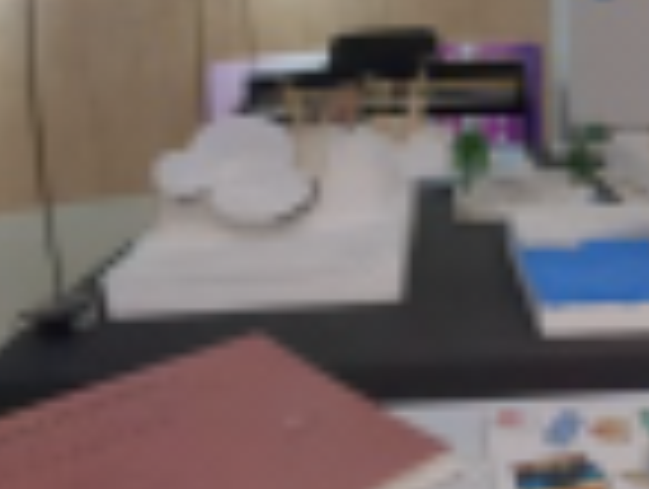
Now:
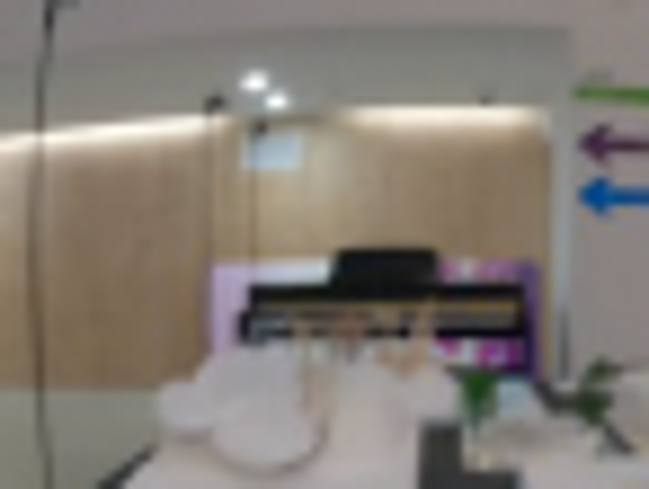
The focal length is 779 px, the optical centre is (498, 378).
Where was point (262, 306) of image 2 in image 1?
[261, 96]
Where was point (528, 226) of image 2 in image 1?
[528, 9]
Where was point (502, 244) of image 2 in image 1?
[502, 27]
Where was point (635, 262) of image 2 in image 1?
[635, 39]
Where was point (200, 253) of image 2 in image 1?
[196, 53]
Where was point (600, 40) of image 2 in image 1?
out of view
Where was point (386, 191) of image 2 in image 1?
out of view
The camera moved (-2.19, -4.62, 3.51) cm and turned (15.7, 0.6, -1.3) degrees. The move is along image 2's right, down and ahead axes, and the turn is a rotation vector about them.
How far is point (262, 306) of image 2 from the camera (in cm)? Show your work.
Same point in image 1: (261, 96)
Lens distortion: too large to triangulate
Depth by eye ≈ 346.2 cm
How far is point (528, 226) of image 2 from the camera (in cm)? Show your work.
Same point in image 1: (528, 9)
Lens distortion: too large to triangulate
Depth by eye ≈ 509.9 cm
